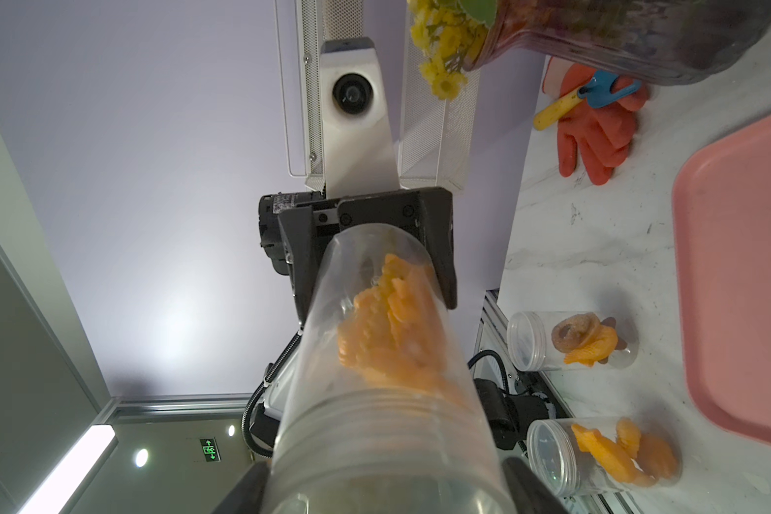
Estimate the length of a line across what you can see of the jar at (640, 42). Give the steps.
Actual size: about 21.2 cm
Edges: (484, 42), (755, 42)
Size in pixels = 755 - 484 = 271 px
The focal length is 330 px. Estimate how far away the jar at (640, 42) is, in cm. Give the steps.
Distance = focal length * actual size / size in pixels = 330 * 21.2 / 271 = 25.8 cm
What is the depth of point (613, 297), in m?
0.403
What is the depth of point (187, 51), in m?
0.539
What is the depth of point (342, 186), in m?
0.211
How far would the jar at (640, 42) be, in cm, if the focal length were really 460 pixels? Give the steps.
Distance = focal length * actual size / size in pixels = 460 * 21.2 / 271 = 36.0 cm
